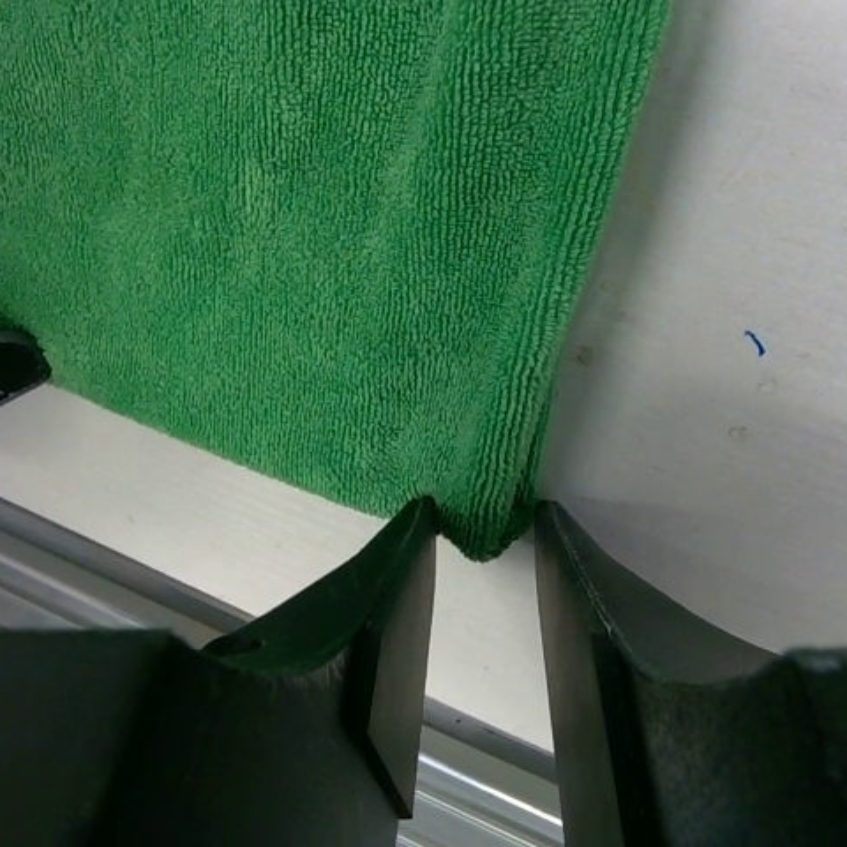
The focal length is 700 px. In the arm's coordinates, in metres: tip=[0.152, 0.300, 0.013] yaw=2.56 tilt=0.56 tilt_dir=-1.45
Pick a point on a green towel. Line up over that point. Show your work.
Green towel: at (290, 230)
Where the gripper would land: (484, 518)
Offset right in the image ≈ -0.037 m
Offset up in the image ≈ 0.060 m
Image right, in the arm's axes = (cos(yaw), sin(yaw)) = (cos(2.56), sin(2.56)) = (-0.836, 0.549)
Image up, in the arm's axes = (-sin(yaw), cos(yaw)) = (-0.549, -0.836)
Move = offset right × image right + offset up × image up = -0.037 × (-0.836, 0.549) + 0.060 × (-0.549, -0.836) = (-0.002, -0.070) m
Target = tip + move = (0.152, 0.300) + (-0.002, -0.070) = (0.150, 0.230) m
Length of the move = √((-0.002)² + (-0.070)²) = 0.070 m
Lined up before the move (within 0.02 m)? 0.070 ≥ 0.02, so no
